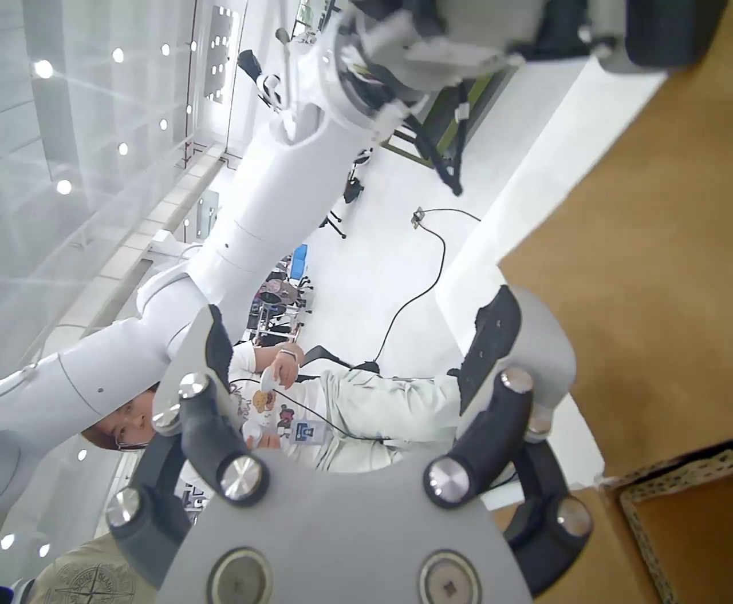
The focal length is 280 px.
the point at x=642, y=224 depth estimate: 8.6 cm
the point at x=66, y=208 depth beyond the point at x=509, y=376: 341.2 cm
the point at x=555, y=330 range from camera: 7.9 cm
farther item, the point at x=546, y=509 vs the point at x=107, y=461: The point at x=107, y=461
